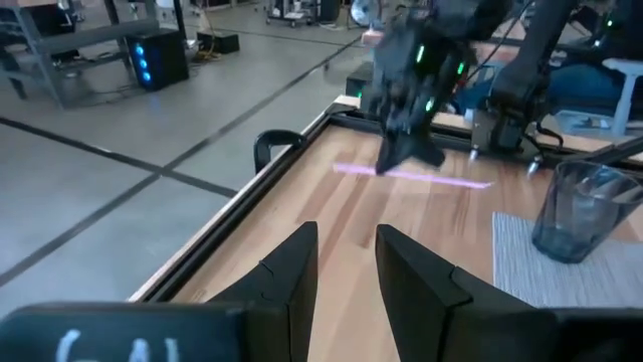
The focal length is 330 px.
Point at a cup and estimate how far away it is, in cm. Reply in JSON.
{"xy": [606, 201], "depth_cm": 35.8}
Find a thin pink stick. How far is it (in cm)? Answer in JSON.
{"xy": [349, 169], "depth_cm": 59.9}
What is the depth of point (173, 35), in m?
3.236
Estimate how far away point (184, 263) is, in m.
0.390
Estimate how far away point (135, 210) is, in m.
1.784
